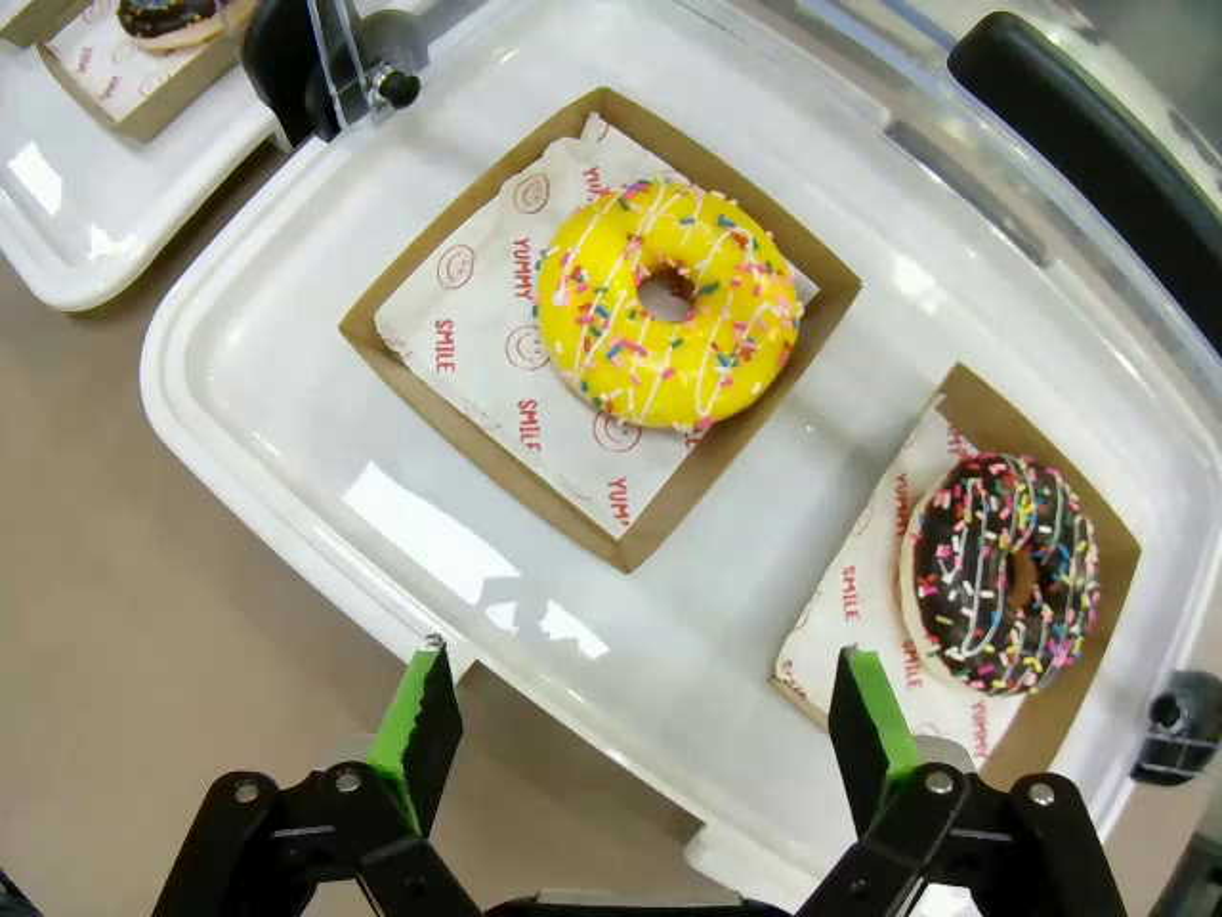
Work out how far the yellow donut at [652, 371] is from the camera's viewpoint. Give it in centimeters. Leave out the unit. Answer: 22.6
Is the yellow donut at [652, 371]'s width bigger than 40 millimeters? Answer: yes
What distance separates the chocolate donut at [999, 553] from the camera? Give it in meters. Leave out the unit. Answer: 0.223
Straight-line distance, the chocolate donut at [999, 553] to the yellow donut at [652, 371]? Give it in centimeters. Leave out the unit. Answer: 14.2
